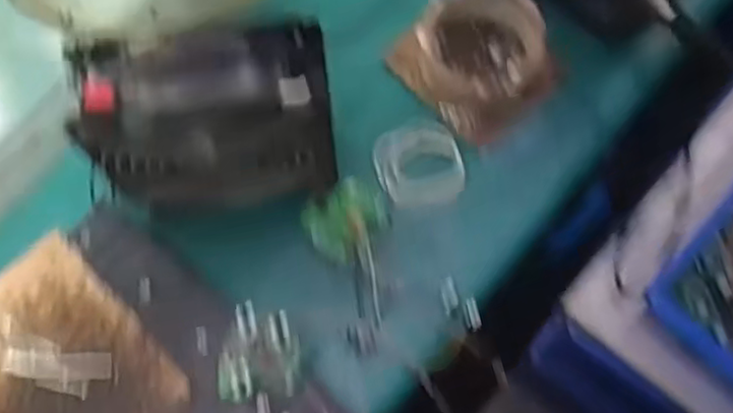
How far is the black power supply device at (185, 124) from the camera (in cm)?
45.3
